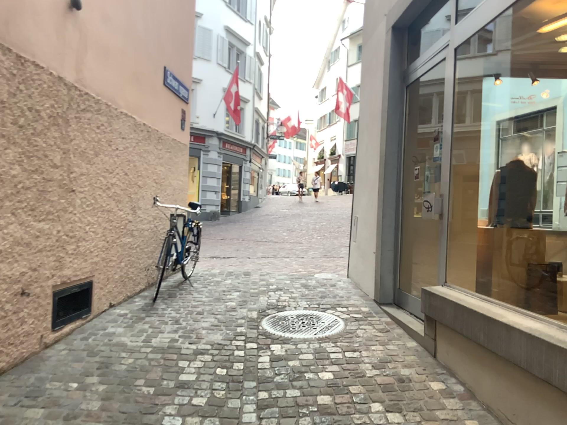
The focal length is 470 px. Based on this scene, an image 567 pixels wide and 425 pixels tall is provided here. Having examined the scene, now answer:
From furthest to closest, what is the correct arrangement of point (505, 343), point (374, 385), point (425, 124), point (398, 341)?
point (425, 124) > point (398, 341) > point (374, 385) > point (505, 343)

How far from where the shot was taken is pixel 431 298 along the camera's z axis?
3.10 metres

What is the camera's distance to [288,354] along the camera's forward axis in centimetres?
341

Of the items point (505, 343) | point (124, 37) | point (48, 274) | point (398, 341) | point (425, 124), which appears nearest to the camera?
point (505, 343)

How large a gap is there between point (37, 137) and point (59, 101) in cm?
39

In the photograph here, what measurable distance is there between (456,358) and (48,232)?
2.78 m

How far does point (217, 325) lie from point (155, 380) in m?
1.19

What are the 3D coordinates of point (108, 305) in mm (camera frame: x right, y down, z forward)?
(-1584, 863, 4371)

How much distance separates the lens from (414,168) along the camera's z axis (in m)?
4.64

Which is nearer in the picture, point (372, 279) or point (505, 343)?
point (505, 343)

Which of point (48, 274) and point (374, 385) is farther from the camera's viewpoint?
point (48, 274)

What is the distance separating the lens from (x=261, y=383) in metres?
2.93

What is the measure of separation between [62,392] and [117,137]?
2.39m

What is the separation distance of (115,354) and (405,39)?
3.75 metres

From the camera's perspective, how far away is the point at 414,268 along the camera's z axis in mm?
4578

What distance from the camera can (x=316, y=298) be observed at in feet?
16.3

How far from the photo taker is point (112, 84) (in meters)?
4.16

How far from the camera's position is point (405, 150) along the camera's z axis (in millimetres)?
4543

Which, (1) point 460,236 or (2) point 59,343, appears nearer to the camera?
(2) point 59,343

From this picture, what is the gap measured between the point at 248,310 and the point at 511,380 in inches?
106

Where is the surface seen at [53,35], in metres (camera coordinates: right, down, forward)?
(-1.54, -1.21, 3.21)

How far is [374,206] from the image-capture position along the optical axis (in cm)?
479

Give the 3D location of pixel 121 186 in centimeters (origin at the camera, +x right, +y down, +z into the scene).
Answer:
(-148, -25, 444)
